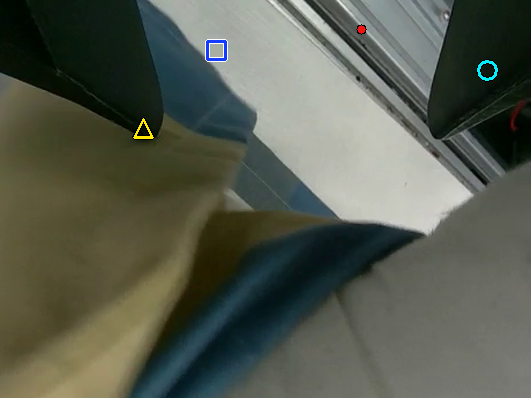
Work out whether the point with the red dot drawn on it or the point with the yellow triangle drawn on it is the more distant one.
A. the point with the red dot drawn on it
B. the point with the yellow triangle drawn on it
A
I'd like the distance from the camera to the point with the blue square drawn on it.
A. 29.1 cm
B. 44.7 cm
A
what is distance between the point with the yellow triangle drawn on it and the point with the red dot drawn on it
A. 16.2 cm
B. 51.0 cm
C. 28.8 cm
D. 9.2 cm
C
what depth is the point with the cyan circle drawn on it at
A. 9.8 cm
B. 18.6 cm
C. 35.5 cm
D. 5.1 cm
A
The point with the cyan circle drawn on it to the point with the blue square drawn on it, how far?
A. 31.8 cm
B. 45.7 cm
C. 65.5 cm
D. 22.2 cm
D
